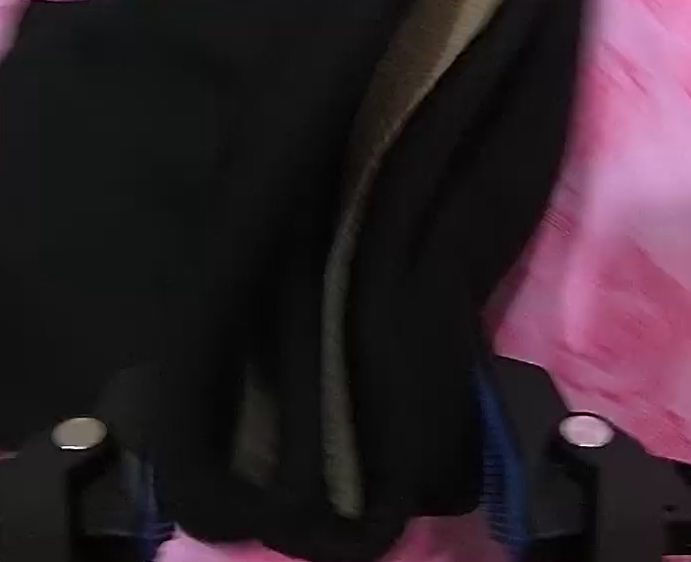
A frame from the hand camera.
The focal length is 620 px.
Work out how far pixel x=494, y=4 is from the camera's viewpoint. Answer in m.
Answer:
approx. 0.126 m
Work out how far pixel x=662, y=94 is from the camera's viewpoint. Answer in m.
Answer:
approx. 0.140 m
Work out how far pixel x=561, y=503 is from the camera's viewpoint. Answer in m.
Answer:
approx. 0.074 m
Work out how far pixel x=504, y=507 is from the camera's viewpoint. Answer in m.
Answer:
approx. 0.079 m
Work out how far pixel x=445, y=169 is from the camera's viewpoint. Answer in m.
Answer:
approx. 0.127 m
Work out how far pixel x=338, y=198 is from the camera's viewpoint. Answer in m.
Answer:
approx. 0.129 m
